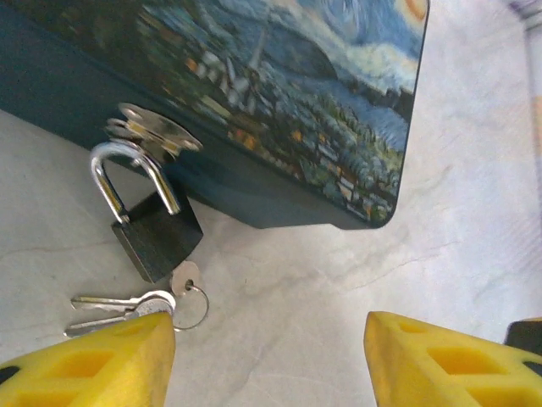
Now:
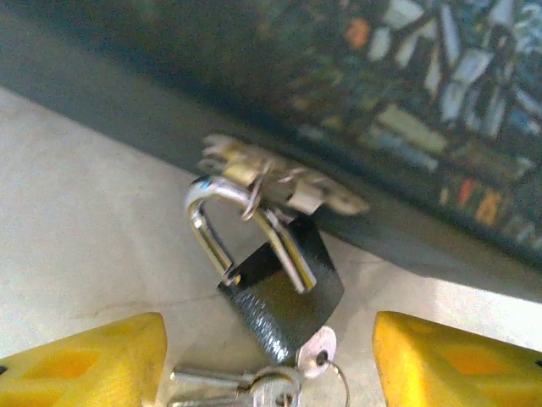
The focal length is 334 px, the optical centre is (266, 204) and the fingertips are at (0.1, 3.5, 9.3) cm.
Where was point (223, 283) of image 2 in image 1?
[116, 222]
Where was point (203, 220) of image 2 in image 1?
[102, 173]
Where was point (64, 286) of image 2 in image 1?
out of view
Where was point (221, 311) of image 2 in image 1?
[110, 253]
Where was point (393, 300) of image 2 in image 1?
[240, 247]
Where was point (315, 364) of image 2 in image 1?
[184, 289]
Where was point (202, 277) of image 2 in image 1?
[94, 228]
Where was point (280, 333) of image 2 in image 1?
[159, 260]
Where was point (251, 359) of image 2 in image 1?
[135, 288]
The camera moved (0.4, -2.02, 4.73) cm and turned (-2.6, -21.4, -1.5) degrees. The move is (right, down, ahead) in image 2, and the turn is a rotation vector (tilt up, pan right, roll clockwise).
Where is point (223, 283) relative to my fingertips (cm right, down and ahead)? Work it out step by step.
Match in image 1: (116, 222)
Lens distortion: small
With the camera's turn undone = (116, 222) rotated by (2.6, 21.4, 1.5) degrees = (250, 204)
Disparity in y = 204 - 283 = -79 px
Pixels from centre = 204 - 204 = 0 px
Depth = (focal length · move down - pixels from centre · move ahead) / disparity = (334 · (-2.02) - 0 · 4.73) / (-79) = (-674.68 - 0) / (-79) = -674.68 / (-79) = 8.5 cm
Right of the camera = (x - centre x) · depth / focal length = (223 - 266) · 8.5 / 334 = -1.1 cm
Down from the camera = (y - centre y) · depth / focal length = (283 - 204) · 8.5 / 334 = 2.0 cm
From the fingertips = (right, down, depth) - fingertips = (-1.1, 2.0, 8.5) - (0.1, 3.5, 9.3) = (-1.2, -1.5, -0.8) cm
Between the fingers? maybe
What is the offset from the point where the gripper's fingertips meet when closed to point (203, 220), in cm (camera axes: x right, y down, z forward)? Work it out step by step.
Match in image 1: (102, 173)
Lens distortion: small
With the camera's turn undone = (102, 173) rotated by (2.6, 21.4, 1.5) degrees = (239, 159)
Disparity in y = 159 - 220 = -61 px
Pixels from centre = 159 - 204 = -45 px
Depth = (focal length · move down - pixels from centre · move ahead) / disparity = (334 · (-2.02) - (-45) · 4.73) / (-61) = (-674.68 - (-212.85)) / (-61) = -461.83 / (-61) = 7.6 cm
Right of the camera = (x - centre x) · depth / focal length = (203 - 266) · 7.6 / 334 = -1.4 cm
Down from the camera = (y - centre y) · depth / focal length = (220 - 204) · 7.6 / 334 = 0.4 cm
From the fingertips = (right, down, depth) - fingertips = (-1.4, 0.4, 7.6) - (0.1, 3.5, 9.3) = (-1.5, -3.1, -1.7) cm
Between the fingers? no
